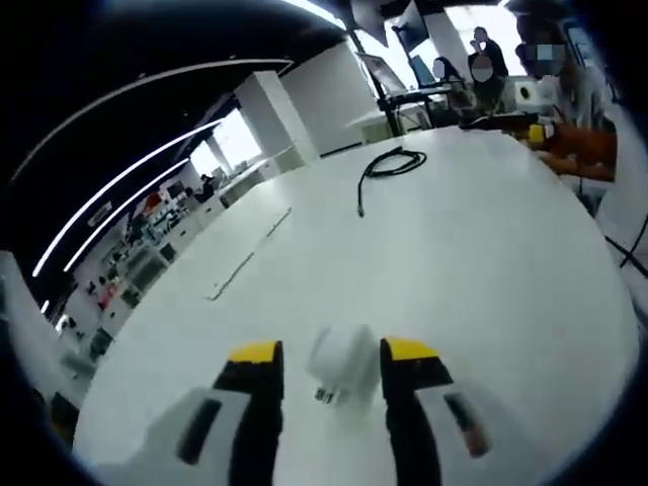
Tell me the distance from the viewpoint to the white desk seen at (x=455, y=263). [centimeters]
I'd say 18.5 cm.

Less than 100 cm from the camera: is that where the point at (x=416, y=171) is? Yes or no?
yes

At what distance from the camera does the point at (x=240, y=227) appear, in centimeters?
61.9 cm, roughly.

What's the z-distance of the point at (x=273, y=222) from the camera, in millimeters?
The depth is 508 mm.

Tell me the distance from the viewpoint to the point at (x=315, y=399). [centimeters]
That's 13.8 cm.

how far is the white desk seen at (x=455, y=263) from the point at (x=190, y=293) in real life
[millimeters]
It's about 508 mm.

